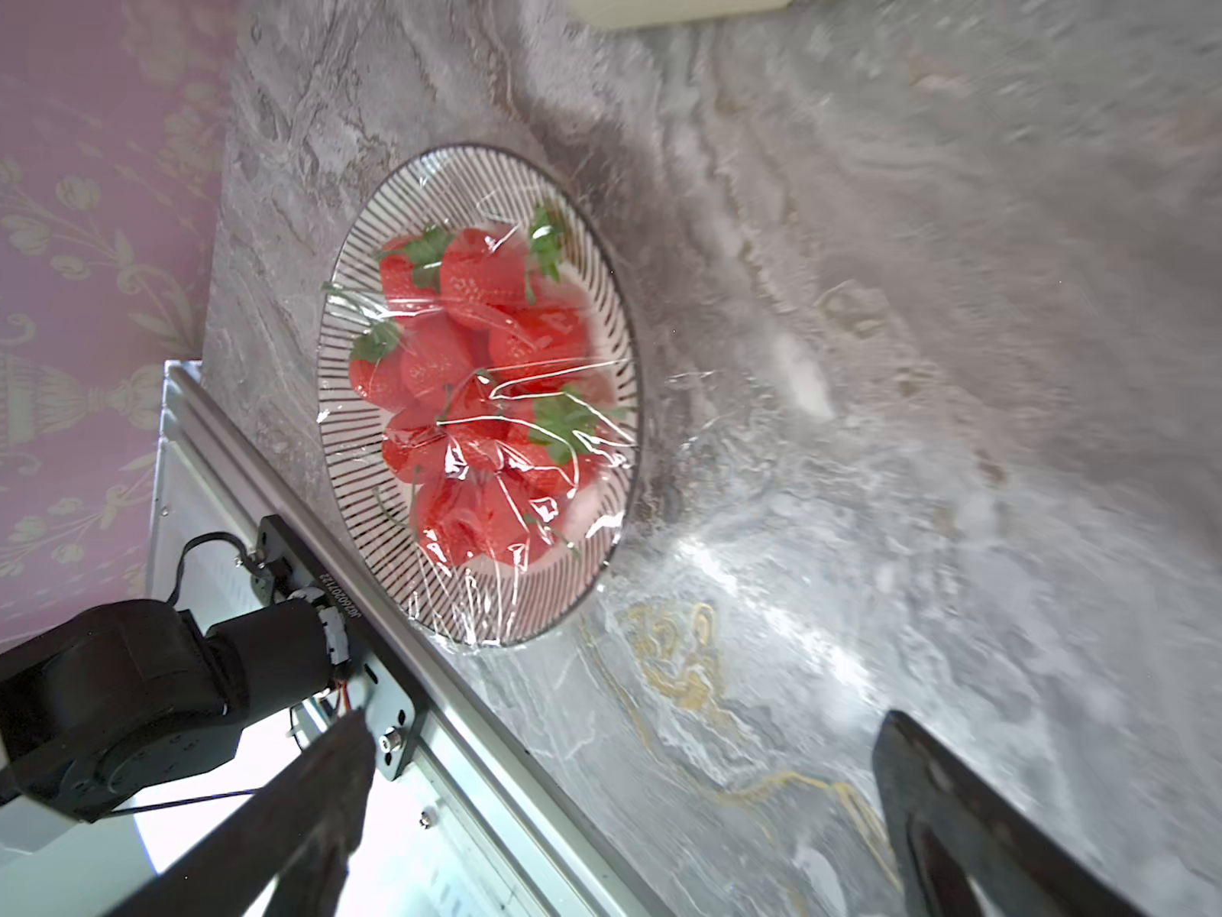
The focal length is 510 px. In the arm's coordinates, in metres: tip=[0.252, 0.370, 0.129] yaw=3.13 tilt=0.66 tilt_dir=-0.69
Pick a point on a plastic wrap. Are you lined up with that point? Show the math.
Plastic wrap: pixel (480, 393)
Where the gripper would land if it went straight down: (781, 572)
Error right in the picture ≈ -0.115 m
Error up in the picture ≈ 0.064 m
Picture right, in the arm's axes = (cos(yaw), sin(yaw)) = (cos(3.13), sin(3.13)) = (-1.000, 0.012)
Picture up, in the arm's axes = (-sin(yaw), cos(yaw)) = (-0.012, -1.000)
Move = error right × picture right + error up × picture up = -0.115 × (-1.000, 0.012) + 0.064 × (-0.012, -1.000) = (0.114, -0.065) m
New position = tip + move = (0.252, 0.370) + (0.114, -0.065) = (0.366, 0.305) m
Length of the move = √(0.114² + (-0.065)²) = 0.131 m
Lined up (within 0.02 m)? 0.131 ≥ 0.02, so no
